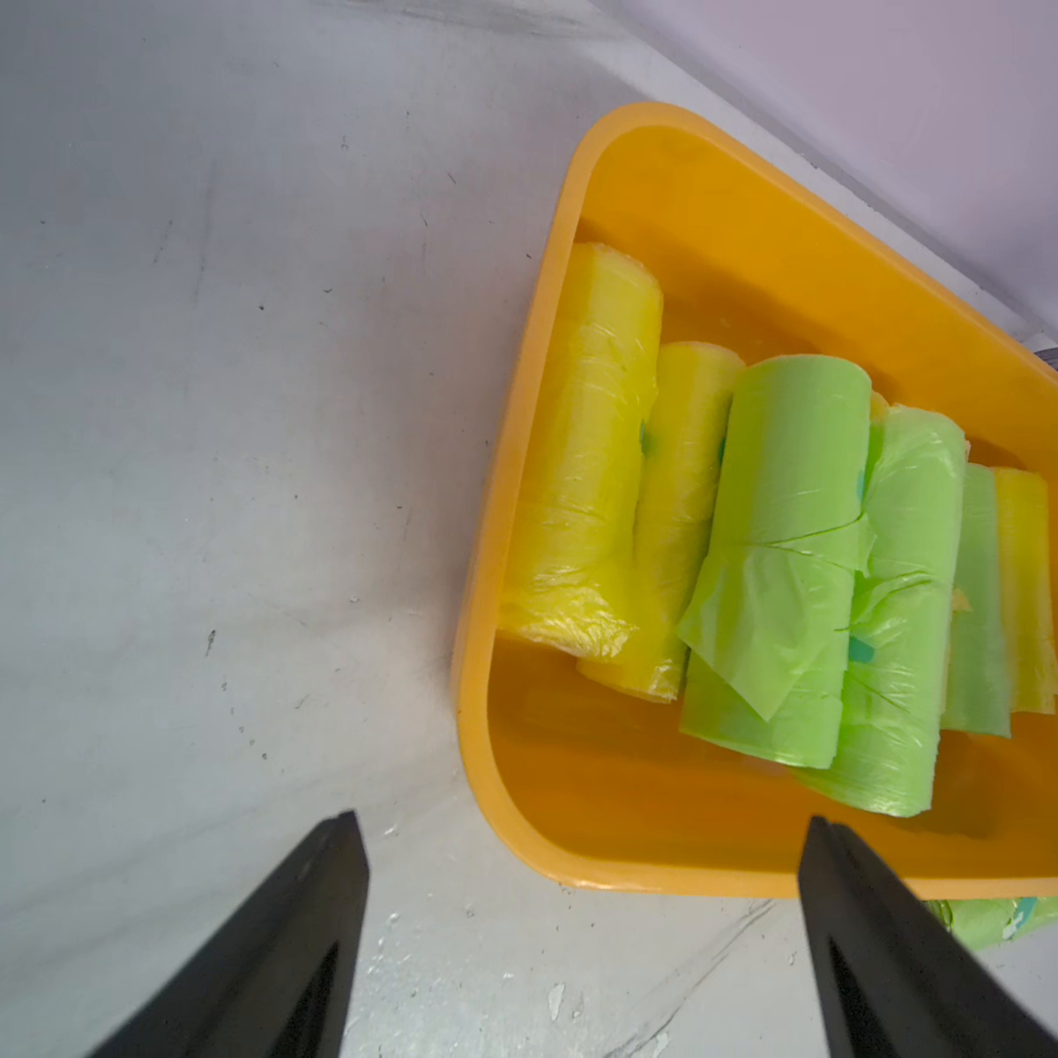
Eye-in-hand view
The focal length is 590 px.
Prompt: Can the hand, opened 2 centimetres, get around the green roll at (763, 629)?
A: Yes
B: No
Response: B: No

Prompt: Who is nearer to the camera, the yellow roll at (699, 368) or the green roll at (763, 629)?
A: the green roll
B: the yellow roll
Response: A: the green roll

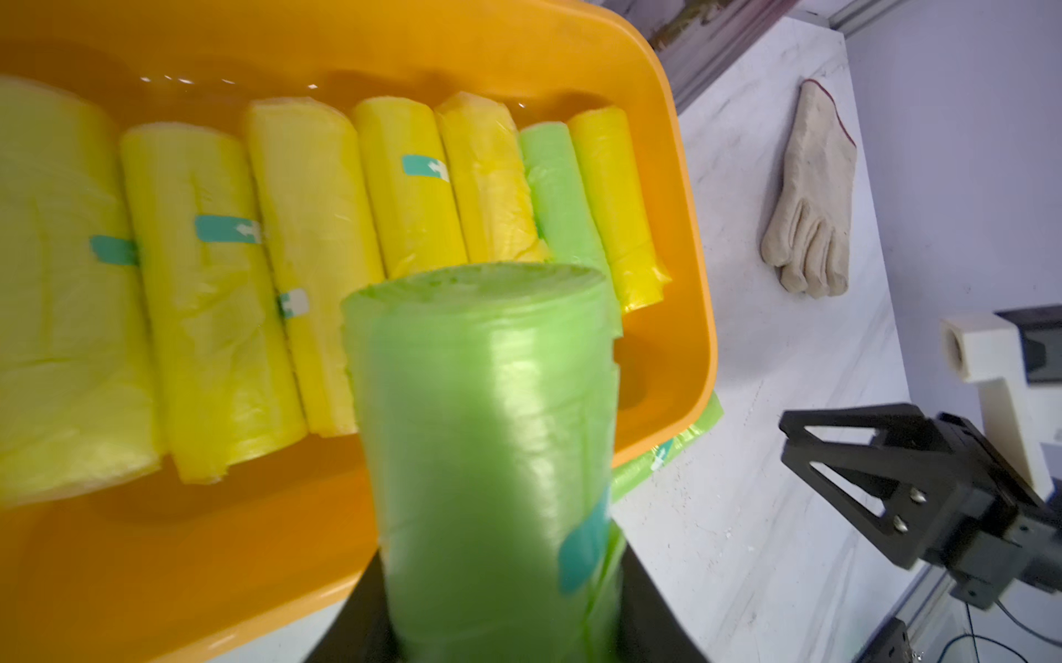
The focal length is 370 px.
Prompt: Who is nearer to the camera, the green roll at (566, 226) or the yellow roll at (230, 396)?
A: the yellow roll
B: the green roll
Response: A: the yellow roll

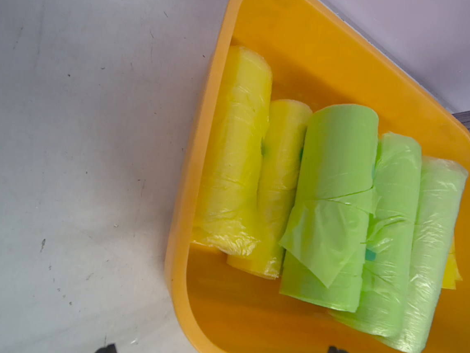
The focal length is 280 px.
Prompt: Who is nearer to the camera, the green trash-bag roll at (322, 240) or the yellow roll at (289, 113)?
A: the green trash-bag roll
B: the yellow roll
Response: A: the green trash-bag roll

